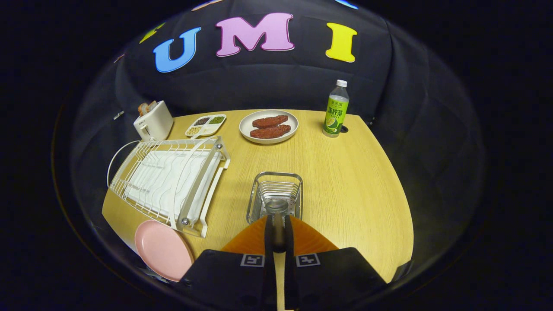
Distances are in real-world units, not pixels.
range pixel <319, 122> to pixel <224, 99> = 48.6 cm
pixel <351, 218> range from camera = 24.6 cm
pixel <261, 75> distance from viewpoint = 52.9 cm
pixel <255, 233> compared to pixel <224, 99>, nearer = pixel <255, 233>
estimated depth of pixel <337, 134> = 43.2 cm
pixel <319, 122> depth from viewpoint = 51.0 cm
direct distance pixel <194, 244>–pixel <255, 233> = 22.4 cm
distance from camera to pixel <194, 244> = 19.9 cm
